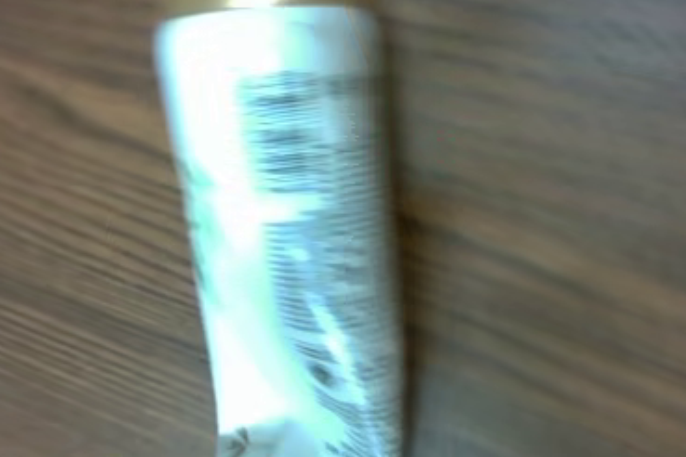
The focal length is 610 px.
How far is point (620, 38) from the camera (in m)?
0.148
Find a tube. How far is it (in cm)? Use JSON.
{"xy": [266, 47], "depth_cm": 13.0}
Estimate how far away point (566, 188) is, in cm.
16.2
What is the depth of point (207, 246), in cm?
15.1
